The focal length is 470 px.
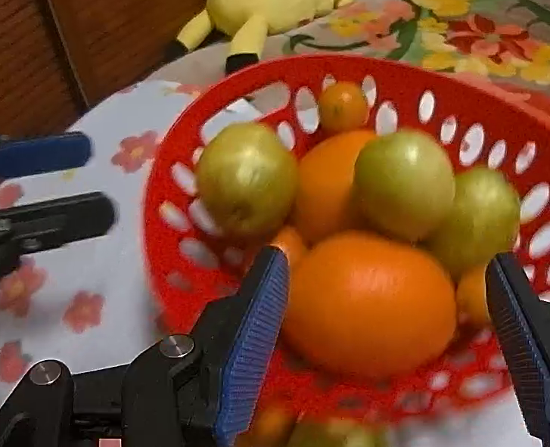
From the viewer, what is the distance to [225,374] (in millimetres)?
81

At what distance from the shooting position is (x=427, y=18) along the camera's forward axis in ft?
3.38

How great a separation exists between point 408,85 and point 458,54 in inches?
29.45

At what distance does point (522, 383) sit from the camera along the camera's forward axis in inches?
3.22

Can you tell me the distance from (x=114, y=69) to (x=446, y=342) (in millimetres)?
873

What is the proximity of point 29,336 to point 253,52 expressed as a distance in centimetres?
71.6

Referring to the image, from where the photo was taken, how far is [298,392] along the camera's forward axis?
19.2cm

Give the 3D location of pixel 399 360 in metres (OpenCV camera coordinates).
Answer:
(0.055, 0.065, 0.206)

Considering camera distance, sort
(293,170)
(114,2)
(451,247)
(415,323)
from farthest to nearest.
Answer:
(114,2)
(293,170)
(451,247)
(415,323)

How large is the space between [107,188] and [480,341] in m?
0.32

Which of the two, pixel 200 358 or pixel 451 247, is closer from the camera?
pixel 200 358

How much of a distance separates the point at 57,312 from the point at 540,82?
3.035 ft

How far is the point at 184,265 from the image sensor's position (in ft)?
0.81

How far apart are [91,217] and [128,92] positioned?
35.6 cm

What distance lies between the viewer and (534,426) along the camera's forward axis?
0.07 meters

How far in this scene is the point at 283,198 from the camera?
0.24 m

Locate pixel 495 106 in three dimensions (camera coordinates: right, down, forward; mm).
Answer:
(137, -72, 260)

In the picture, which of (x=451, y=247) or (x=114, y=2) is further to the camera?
(x=114, y=2)

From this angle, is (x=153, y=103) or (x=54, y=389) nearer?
(x=54, y=389)

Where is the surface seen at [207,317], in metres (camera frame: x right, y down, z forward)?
(-0.015, 0.020, 0.097)

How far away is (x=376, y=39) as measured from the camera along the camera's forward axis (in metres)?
0.98

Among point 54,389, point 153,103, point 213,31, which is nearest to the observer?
point 54,389

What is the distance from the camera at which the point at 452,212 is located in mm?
230
